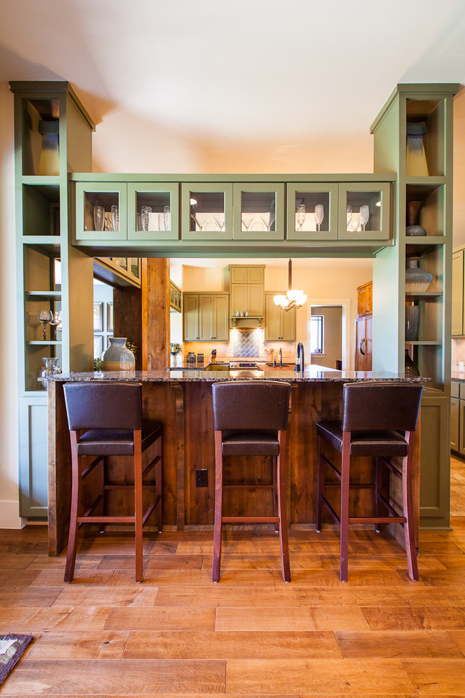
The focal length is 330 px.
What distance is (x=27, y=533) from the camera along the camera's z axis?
210cm

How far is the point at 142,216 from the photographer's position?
7.23 ft

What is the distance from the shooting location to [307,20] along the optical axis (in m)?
1.67

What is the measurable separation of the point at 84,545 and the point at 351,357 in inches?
233

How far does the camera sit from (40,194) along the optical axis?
232cm

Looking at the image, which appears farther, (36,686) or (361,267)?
(361,267)

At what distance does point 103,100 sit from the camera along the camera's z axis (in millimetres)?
2234

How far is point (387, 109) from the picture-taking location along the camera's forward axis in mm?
2268

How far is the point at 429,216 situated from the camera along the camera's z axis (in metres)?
2.32

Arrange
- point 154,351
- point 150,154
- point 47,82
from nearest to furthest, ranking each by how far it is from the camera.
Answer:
point 47,82 < point 150,154 < point 154,351

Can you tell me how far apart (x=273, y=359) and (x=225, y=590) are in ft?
16.2

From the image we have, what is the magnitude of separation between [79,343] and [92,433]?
78 cm

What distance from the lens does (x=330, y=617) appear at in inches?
55.9

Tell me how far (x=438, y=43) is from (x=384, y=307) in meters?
1.52

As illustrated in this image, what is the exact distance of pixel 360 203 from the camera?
222cm

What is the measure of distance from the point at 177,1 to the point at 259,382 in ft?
6.22

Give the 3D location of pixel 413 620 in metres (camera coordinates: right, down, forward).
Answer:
(0.79, 1.18, 1.41)

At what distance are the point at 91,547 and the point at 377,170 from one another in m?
3.18

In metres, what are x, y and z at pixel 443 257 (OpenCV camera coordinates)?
(1.43, -0.62, 2.20)

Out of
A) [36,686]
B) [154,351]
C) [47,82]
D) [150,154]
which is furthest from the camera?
[154,351]

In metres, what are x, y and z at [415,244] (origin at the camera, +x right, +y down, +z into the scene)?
(1.24, -0.71, 2.21)

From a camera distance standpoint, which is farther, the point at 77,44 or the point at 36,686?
the point at 77,44
